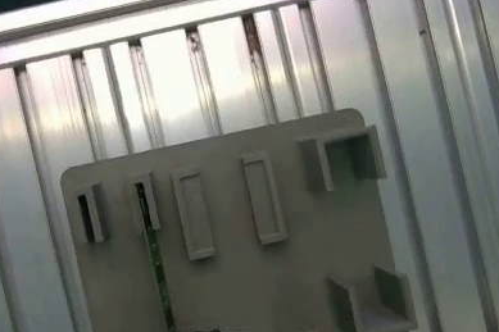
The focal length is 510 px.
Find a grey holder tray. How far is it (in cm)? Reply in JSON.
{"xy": [268, 226], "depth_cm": 33.0}
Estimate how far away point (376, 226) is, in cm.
34.0
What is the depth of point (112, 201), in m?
0.34
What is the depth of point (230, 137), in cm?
33.7
